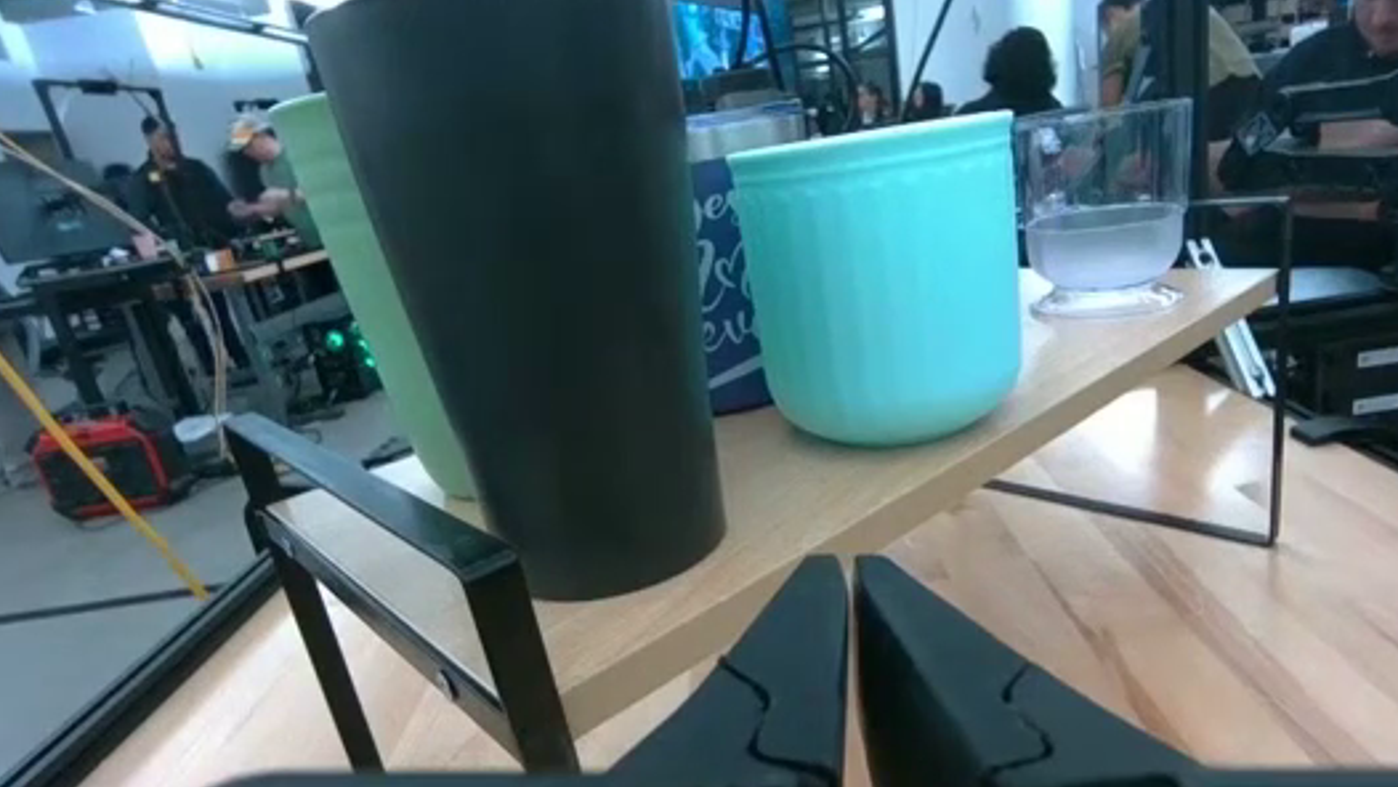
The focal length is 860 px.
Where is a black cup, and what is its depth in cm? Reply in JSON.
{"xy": [500, 73], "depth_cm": 15.7}
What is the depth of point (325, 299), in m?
5.57
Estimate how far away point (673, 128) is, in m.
0.19
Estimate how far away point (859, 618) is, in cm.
9.4
